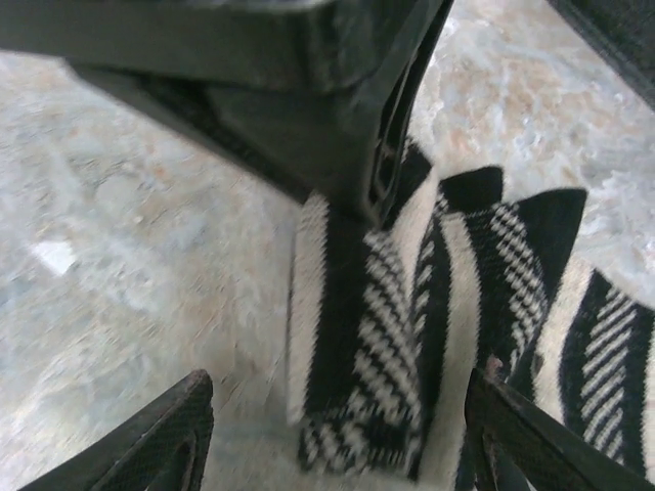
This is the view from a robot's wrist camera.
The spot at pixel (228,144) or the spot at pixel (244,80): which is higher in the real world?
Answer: spot at pixel (244,80)
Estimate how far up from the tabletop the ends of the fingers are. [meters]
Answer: 0.025
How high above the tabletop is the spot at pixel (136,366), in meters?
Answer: 0.000
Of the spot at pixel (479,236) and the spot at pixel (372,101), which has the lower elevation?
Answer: spot at pixel (479,236)
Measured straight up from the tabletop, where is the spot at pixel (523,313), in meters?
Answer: 0.019
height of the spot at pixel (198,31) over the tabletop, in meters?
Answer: 0.090
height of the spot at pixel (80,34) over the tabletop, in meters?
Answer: 0.080
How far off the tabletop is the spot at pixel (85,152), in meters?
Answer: 0.000
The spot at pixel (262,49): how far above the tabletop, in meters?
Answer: 0.092
